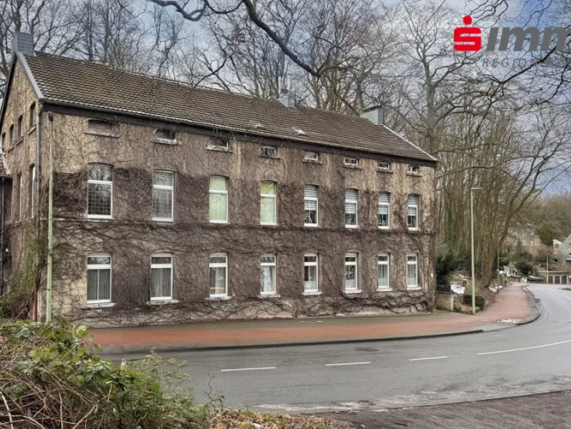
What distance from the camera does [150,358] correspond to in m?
4.88

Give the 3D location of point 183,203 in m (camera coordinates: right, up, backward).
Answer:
(-3.96, 0.41, -19.94)

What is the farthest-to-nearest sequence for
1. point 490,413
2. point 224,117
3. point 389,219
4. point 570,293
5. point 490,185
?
1. point 570,293
2. point 490,185
3. point 389,219
4. point 224,117
5. point 490,413

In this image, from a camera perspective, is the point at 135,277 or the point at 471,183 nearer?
the point at 135,277

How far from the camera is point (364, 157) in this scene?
2605 centimetres

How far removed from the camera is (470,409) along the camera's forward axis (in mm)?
8059

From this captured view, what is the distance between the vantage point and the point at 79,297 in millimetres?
17287

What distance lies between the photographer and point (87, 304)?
1747 centimetres

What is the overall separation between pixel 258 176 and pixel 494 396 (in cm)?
1450

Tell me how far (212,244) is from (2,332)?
53.2ft

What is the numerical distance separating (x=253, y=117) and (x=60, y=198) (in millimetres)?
9783

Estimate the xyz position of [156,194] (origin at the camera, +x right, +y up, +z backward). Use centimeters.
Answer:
(-490, 76, -1954)

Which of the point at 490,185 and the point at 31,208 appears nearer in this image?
the point at 31,208

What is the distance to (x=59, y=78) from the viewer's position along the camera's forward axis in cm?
1879

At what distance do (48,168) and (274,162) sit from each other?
9430 millimetres

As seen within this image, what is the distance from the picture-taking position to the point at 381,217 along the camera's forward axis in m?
26.9

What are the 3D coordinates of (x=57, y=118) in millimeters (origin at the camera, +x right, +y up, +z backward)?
(-7690, 3224, -17154)

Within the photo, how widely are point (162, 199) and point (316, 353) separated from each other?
8793mm

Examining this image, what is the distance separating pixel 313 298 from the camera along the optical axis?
77.1 feet

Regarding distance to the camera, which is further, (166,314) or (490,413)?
(166,314)

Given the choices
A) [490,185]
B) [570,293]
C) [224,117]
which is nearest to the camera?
[224,117]

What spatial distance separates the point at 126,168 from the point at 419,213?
647 inches

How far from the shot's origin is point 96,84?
1957 cm
